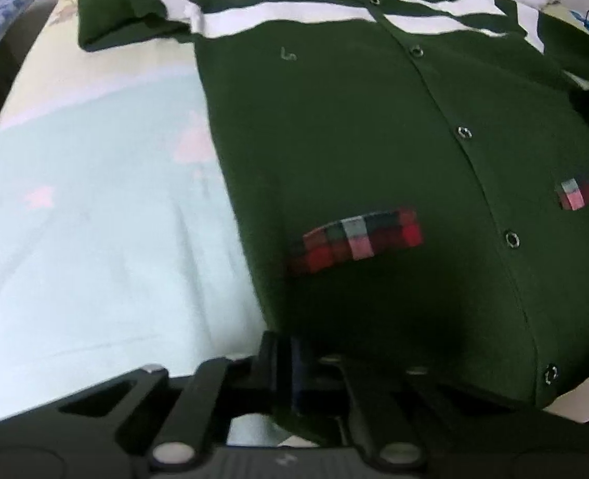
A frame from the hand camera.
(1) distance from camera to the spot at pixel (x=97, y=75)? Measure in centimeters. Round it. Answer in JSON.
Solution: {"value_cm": 27}
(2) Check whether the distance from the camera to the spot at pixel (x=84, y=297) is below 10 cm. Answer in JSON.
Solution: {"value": false}
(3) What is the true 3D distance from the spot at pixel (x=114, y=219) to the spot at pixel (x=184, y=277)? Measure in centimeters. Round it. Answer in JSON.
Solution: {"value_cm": 6}
